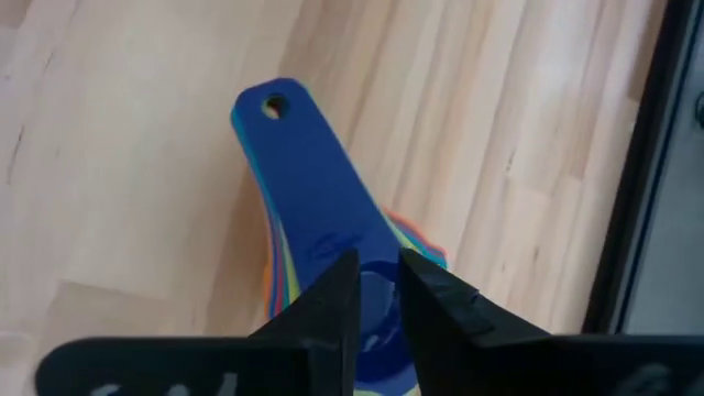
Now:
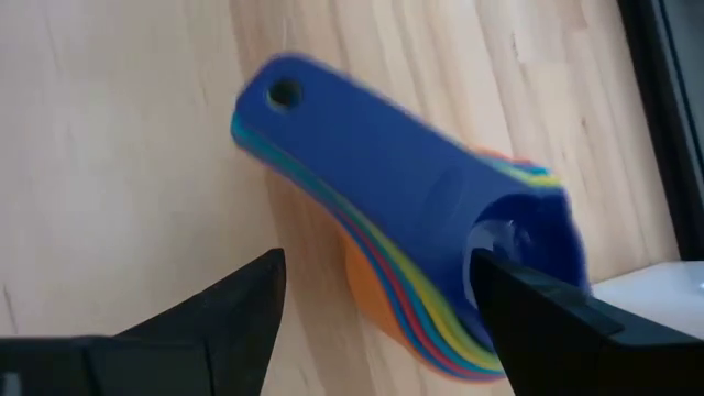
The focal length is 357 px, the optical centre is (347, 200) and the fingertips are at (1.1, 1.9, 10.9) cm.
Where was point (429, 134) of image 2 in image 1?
[361, 189]
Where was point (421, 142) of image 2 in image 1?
[350, 193]
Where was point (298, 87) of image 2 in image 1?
[287, 106]
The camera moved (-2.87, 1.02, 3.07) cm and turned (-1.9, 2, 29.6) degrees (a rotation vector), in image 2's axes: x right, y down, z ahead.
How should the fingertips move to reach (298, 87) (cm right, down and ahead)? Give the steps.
In image 1: (287, 106)
Lens distortion: small
With the camera's turn undone = (287, 106) rotated by (1.9, -2, -29.6) degrees = (232, 139)
Disparity in x = 232 − 298 = -66 px
Pixels from centre = 232 − 347 = -115 px
Depth = (focal length × move right − pixels from centre × move ahead) ÷ disparity = (357 × (-2.87) − (-115) × 3.07) ÷ (-66) = (-1024.59 − (-353.05)) ÷ (-66) = -671.54 ÷ (-66) = 10.2 cm
Right of the camera = (x − centre x) × depth ÷ focal length = (298 − 347) × 10.2 ÷ 357 = -1.4 cm
Down from the camera = (y − centre y) × depth ÷ focal length = (87 − 200) × 10.2 ÷ 357 = -3.2 cm
From the fingertips = (right, down, depth) − fingertips = (-1.4, -3.2, 10.2) − (1.1, 1.9, 10.9) = (-2.5, -5.1, -0.7) cm
Would closing now pinch that exact spot? no
